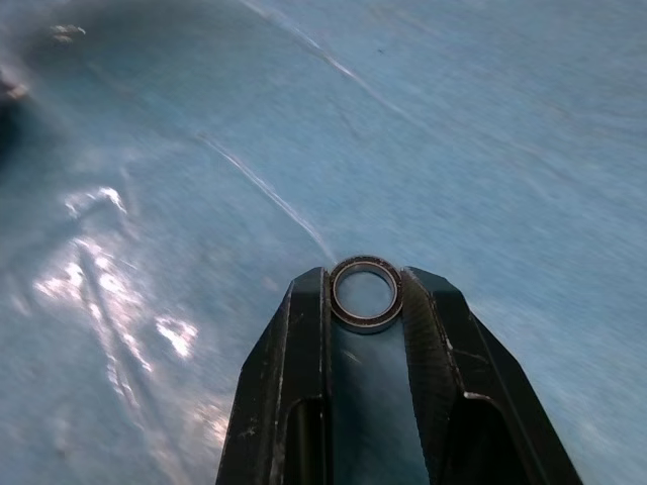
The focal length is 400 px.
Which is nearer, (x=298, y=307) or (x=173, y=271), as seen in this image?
(x=298, y=307)

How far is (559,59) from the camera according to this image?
16.4 cm

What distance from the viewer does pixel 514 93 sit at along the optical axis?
152 millimetres

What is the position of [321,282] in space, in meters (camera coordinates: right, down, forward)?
(0.001, 0.008, 0.087)

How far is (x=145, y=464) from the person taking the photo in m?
0.089

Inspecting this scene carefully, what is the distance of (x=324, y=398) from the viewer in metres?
0.062

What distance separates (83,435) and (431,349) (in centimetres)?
8.2

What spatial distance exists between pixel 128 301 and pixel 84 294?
1.3 cm

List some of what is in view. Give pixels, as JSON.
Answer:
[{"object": "small metal ring", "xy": [364, 294]}]

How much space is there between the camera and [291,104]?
0.486 feet

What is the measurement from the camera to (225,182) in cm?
12.9

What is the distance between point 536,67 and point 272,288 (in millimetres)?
142

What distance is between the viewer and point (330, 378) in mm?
66

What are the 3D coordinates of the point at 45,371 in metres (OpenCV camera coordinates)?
(-0.069, 0.032, 0.099)

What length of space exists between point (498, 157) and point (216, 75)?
0.110m

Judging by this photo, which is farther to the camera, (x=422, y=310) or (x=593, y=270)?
(x=593, y=270)

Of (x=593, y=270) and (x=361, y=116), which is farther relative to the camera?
(x=361, y=116)

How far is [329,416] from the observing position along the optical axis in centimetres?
6.4
